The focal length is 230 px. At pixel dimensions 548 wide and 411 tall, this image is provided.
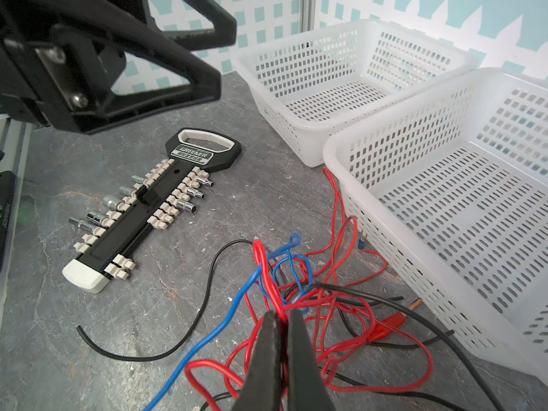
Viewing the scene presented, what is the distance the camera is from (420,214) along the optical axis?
302mm

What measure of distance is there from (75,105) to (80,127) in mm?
11

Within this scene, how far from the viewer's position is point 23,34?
0.296 ft

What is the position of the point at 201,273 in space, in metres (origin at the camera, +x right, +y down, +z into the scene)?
(-0.086, 0.075, 0.283)

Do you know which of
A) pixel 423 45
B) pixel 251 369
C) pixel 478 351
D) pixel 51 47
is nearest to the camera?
pixel 251 369

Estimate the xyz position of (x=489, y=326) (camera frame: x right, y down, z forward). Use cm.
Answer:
(13.3, 7.0, 13.9)

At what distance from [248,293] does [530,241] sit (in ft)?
1.134

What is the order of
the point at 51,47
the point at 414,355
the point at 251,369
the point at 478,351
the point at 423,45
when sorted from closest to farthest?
the point at 251,369, the point at 51,47, the point at 478,351, the point at 414,355, the point at 423,45

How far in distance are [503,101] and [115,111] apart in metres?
0.487

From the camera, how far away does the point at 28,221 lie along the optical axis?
13.63 inches

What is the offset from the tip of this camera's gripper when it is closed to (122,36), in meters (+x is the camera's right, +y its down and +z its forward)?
(-0.067, -0.114, 0.001)

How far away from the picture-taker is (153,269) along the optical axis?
0.290 metres

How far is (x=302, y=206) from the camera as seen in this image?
33.1cm

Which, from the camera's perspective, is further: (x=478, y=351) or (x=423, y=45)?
(x=423, y=45)

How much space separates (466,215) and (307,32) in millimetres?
409

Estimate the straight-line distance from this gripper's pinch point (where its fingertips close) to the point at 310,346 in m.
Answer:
0.020

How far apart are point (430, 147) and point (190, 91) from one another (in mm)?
366

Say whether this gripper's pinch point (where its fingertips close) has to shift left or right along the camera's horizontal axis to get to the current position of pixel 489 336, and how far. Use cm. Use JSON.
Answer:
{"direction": "right", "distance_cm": 13.1}

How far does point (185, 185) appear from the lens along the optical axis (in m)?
0.351

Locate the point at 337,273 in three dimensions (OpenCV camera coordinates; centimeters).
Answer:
(7.5, 7.5, 27.1)

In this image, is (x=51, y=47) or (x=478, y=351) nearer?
(x=51, y=47)

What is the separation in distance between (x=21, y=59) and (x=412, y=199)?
0.375 meters

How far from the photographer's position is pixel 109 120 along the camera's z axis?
127 millimetres

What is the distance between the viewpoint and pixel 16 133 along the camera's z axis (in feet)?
1.571

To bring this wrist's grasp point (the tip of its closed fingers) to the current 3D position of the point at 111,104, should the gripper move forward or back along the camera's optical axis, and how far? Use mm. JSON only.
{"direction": "forward", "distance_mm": 29}

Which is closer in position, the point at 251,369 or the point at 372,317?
the point at 251,369

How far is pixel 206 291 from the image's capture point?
267 millimetres
